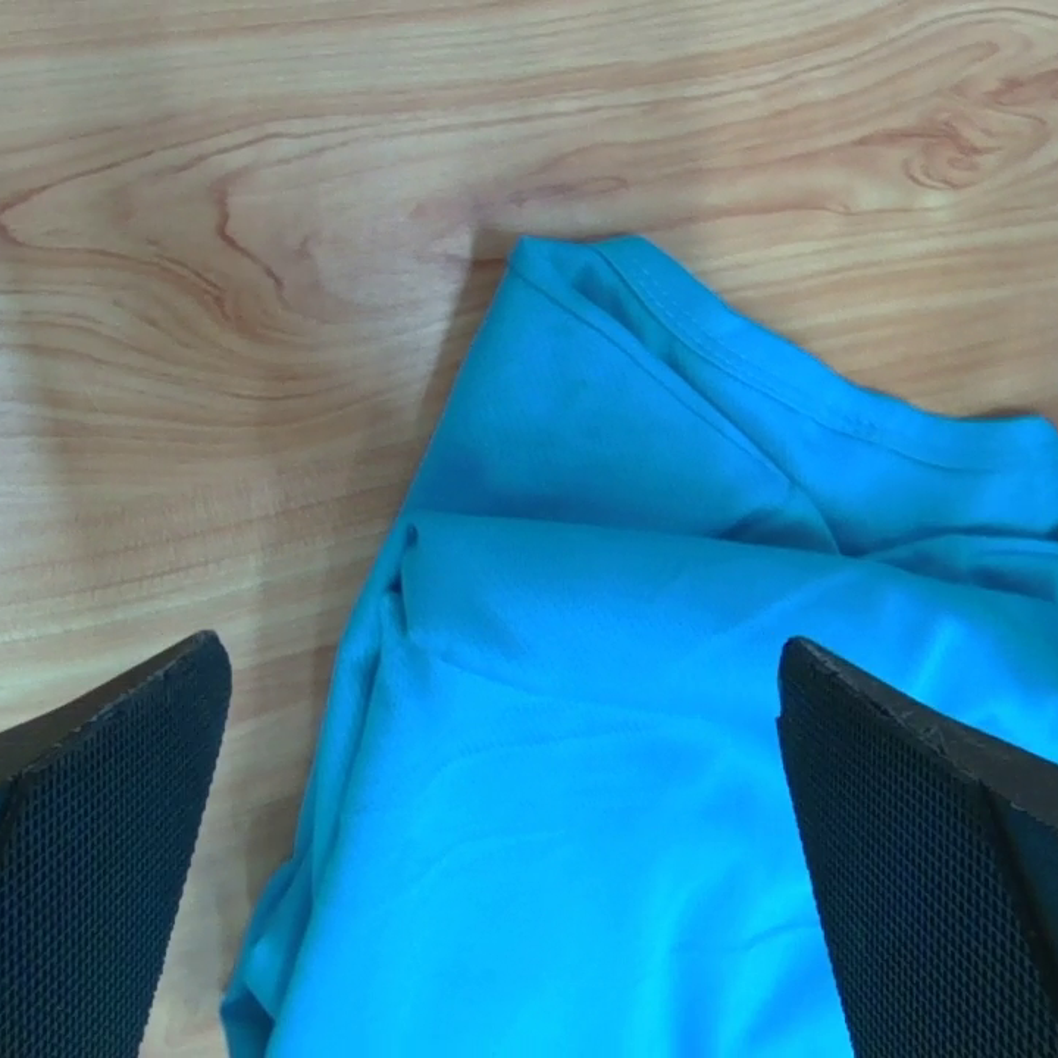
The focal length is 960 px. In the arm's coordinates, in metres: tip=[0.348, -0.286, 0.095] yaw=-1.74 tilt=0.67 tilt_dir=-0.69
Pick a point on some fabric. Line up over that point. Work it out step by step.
Fabric: at (685, 504)
Spot straight below the gripper: (425, 576)
Gap right in the picture ≈ 0.072 m
Gap up in the picture ≈ 0.001 m
Picture right, in the arm's axes = (cos(yaw), sin(yaw)) = (cos(-1.74), sin(-1.74)) = (-0.168, -0.986)
Picture up, in the arm's axes = (-sin(yaw), cos(yaw)) = (0.986, -0.168)
Move = gap right × picture right + gap up × picture up = 0.072 × (-0.168, -0.986) + 0.001 × (0.986, -0.168) = (-0.011, -0.071) m
Target = tip + move = (0.348, -0.286) + (-0.011, -0.071) = (0.337, -0.357) m
Distance to move = √((-0.011)² + (-0.071)²) = 0.072 m
Lined up before moving (within 0.02 m)? 0.072 ≥ 0.02, so no
